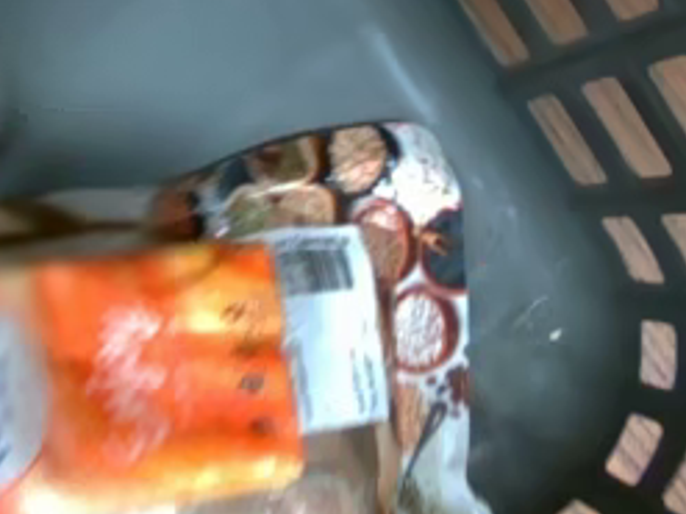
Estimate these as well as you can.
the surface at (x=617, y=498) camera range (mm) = 233
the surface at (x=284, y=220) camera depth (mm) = 209
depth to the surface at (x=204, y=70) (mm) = 230
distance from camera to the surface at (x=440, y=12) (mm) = 236
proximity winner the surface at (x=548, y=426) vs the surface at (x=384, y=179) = surface at (x=384, y=179)
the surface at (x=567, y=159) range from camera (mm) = 234
